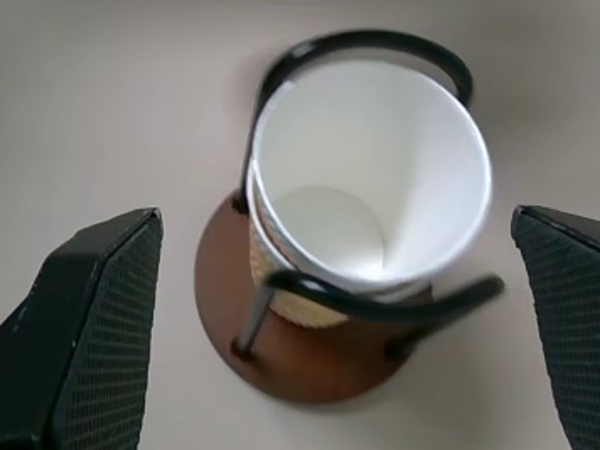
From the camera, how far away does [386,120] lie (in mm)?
233

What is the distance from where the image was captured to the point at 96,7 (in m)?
0.336

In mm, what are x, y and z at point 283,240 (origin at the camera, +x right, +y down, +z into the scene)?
(-5, 4, 190)

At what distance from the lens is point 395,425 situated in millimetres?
287

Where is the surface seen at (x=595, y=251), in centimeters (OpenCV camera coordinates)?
(3.6, 0.3, 8.4)

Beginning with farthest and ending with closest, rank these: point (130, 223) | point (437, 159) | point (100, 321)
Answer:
point (437, 159)
point (130, 223)
point (100, 321)

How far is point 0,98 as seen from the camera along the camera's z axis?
311 mm

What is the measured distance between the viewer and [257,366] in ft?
0.930

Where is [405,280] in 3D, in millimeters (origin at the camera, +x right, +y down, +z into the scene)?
(30, 16, 195)

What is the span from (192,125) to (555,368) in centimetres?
24.9

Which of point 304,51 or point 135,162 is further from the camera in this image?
point 135,162

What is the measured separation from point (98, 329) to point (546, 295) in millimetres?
62

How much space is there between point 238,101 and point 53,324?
26.9 cm

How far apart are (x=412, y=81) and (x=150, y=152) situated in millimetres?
146

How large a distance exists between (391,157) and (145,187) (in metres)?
0.121

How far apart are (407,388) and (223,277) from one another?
0.298ft

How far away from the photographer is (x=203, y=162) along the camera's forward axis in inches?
12.41

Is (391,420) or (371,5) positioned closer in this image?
(391,420)

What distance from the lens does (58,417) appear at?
0.061 metres

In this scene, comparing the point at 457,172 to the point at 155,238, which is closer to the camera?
the point at 155,238

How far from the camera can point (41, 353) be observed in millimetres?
66

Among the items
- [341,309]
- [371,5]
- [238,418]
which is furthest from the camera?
[371,5]

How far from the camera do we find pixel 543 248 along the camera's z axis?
0.318ft
